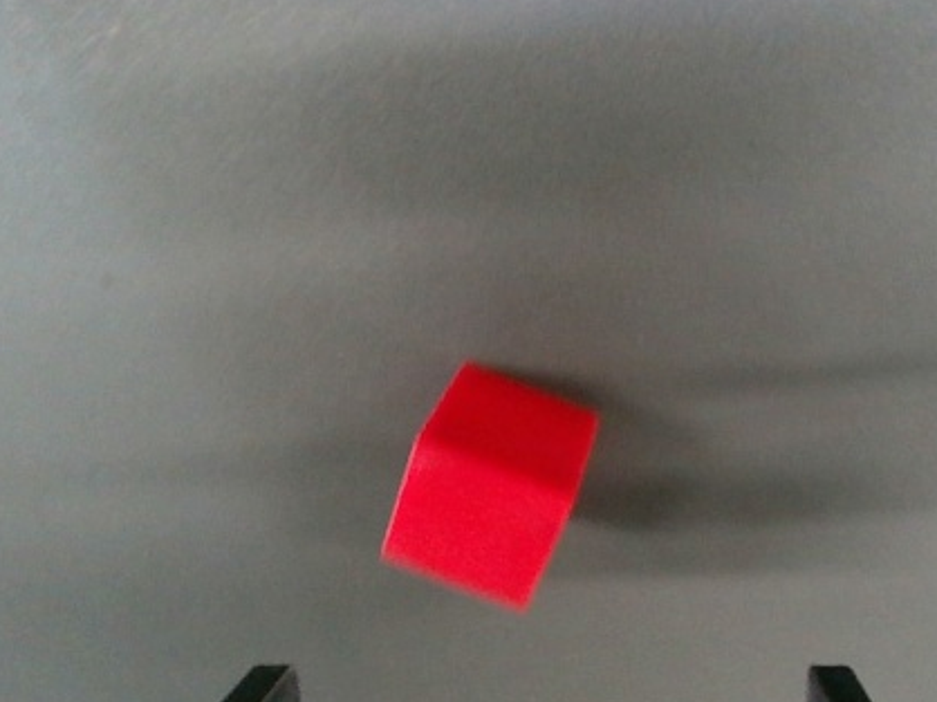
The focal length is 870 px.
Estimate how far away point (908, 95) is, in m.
0.16
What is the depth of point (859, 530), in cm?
21.3
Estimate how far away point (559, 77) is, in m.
0.17
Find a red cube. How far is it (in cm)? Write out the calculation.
Pixel: (501, 449)
Edge pixels: (451, 585), (527, 386)
Apparent span = √((527 - 451)² + (585 - 386)²) = 213 px
Actual span ≈ 4.9 cm
Distance from the camera = focal length × actual span / apparent span = 870 × 4.9 / 213 = 20.0 cm
